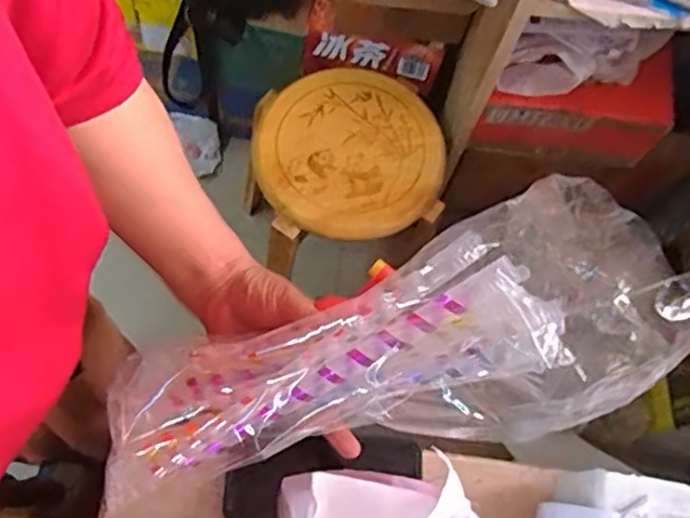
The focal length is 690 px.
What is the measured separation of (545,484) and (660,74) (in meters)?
0.686

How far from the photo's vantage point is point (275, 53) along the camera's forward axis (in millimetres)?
1211

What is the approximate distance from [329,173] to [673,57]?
1.669ft

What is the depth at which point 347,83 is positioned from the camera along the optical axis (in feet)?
3.571

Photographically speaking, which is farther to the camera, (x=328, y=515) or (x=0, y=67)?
(x=328, y=515)

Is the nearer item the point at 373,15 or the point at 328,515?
the point at 328,515

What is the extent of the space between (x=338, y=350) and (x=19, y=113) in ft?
0.658

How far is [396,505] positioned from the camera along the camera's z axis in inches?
17.64

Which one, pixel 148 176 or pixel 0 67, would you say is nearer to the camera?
pixel 0 67

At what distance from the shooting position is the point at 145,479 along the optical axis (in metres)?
0.390

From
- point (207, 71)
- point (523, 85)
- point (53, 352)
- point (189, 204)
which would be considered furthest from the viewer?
point (207, 71)

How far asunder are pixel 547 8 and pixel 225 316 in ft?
1.888

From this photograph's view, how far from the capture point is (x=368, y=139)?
103.8 cm

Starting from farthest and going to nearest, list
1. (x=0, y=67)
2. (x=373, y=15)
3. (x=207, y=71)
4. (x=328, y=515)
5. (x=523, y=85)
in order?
1. (x=207, y=71)
2. (x=373, y=15)
3. (x=523, y=85)
4. (x=328, y=515)
5. (x=0, y=67)

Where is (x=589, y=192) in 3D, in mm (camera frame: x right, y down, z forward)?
(118, -32, 352)

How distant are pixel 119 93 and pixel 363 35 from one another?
29.35 inches

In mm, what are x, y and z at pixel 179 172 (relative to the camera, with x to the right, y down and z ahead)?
(-118, -62, 483)

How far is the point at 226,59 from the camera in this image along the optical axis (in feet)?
4.230

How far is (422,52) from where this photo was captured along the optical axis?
1138 millimetres

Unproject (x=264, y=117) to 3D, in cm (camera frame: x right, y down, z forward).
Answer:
(-12.4, -21.5, 104.6)

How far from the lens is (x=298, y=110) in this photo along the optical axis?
3.455ft

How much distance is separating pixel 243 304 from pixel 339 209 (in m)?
0.527

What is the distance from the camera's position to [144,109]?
0.464 meters
